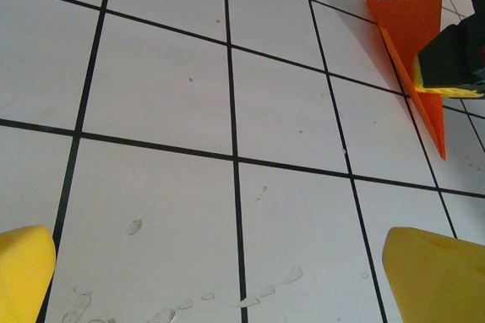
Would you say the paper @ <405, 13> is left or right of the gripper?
Right.
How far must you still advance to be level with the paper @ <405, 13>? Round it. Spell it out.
Thirty-two centimetres.
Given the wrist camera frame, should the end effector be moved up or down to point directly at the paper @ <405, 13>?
Up.
